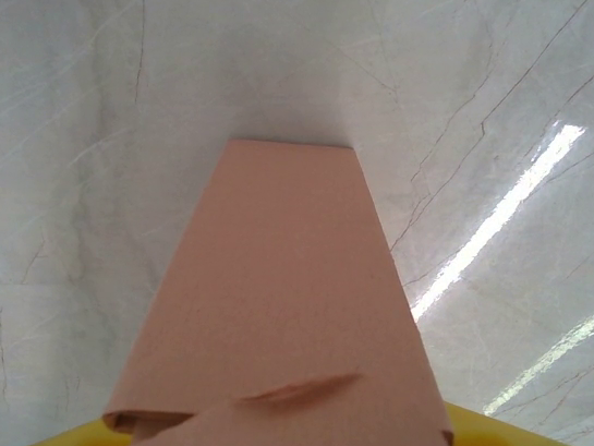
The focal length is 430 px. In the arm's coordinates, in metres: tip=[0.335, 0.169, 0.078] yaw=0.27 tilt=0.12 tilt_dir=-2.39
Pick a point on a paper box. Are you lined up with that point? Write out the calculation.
Paper box: pixel (271, 303)
Where the gripper would land: (309, 250)
Error right in the picture ≈ -0.002 m
Error up in the picture ≈ 0.034 m (measured parallel to the ground, though from here the point appears below the landing spot)
Picture right, in the arm's axes = (cos(yaw), sin(yaw)) = (cos(0.27), sin(0.27)) = (0.964, 0.267)
Picture up, in the arm's axes = (-sin(yaw), cos(yaw)) = (-0.267, 0.964)
Move = error right × picture right + error up × picture up = -0.002 × (0.964, 0.267) + 0.034 × (-0.267, 0.964) = (-0.011, 0.032) m
Target = tip + move = (0.335, 0.169) + (-0.011, 0.032) = (0.324, 0.201) m
Distance to move = √((-0.011)² + 0.032²) = 0.034 m
Lined up (within 0.02 m)? 0.034 ≥ 0.02, so no
